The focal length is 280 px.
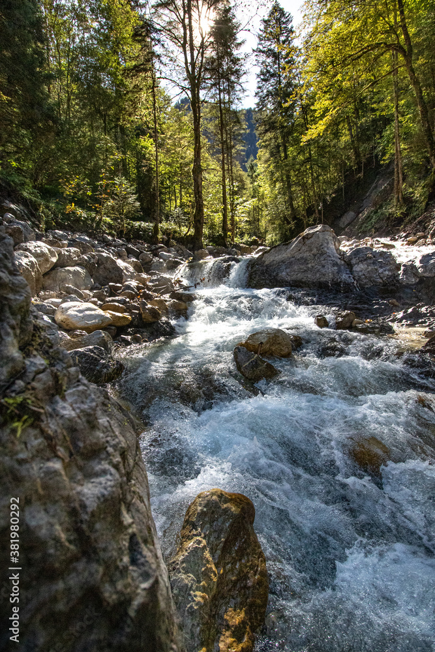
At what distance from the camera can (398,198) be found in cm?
1181

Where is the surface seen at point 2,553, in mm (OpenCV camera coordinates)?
(-581, 616, 757)

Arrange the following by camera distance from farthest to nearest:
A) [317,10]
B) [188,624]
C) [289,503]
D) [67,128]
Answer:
[67,128], [317,10], [289,503], [188,624]

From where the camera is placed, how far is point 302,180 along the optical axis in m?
17.2

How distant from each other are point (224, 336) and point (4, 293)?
590 cm

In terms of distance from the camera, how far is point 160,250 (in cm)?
1373

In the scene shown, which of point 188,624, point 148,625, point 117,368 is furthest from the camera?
point 117,368

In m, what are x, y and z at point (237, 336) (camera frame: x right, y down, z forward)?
(0.49, 0.26, 6.72)

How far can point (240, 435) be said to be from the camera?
3656mm

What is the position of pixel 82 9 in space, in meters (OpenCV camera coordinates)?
(-8.13, -19.06, 16.83)

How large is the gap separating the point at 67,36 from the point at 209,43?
35.9 feet

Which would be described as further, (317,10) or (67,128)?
(67,128)

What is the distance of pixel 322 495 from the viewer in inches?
112

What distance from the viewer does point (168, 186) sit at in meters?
22.6

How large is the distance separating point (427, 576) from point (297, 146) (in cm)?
1903

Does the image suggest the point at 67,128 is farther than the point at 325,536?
Yes

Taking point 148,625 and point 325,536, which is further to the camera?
point 325,536

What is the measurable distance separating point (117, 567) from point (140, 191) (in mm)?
23662

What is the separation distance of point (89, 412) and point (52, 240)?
27.3 feet

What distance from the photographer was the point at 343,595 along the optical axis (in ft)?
6.72

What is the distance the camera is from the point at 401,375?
479 cm

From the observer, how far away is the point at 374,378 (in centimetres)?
476

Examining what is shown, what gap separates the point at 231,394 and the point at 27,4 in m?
12.6
